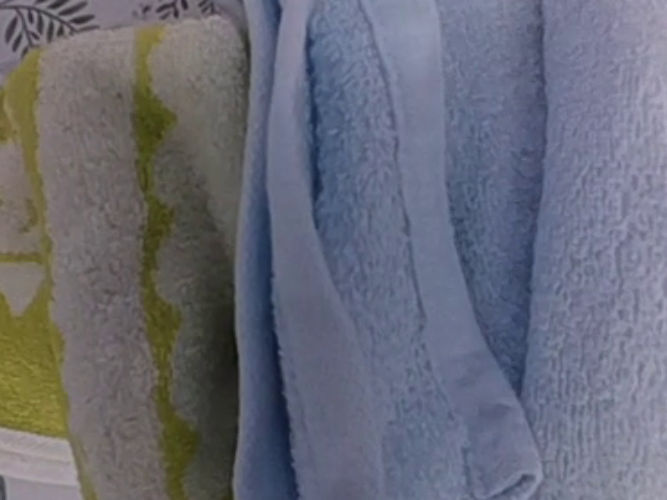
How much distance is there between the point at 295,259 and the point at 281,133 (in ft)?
0.07

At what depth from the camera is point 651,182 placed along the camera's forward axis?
4.19 inches

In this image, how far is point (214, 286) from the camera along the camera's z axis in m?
0.12

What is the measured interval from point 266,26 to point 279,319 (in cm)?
5.7

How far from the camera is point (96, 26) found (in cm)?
18.2

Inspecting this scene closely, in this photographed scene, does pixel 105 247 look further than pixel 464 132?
No

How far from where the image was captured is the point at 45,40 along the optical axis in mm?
184

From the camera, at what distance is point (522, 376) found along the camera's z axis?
126 mm

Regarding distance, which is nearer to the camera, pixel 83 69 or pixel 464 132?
pixel 83 69

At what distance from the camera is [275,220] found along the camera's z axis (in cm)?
10.6

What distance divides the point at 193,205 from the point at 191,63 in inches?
1.14

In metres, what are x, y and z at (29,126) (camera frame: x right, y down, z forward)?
(-0.062, -0.026, 0.113)

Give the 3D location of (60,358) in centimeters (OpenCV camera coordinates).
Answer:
(-5.4, 2.1, 11.2)

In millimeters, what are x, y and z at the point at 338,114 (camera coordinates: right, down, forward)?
(1, -26, 117)

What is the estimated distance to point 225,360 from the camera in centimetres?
12.3

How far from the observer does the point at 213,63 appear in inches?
4.63

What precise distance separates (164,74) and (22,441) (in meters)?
0.11

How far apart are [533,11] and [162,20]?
0.11m

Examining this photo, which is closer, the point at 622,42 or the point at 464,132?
the point at 622,42

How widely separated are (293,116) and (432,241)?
0.04 m

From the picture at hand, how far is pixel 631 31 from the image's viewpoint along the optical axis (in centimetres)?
11.1
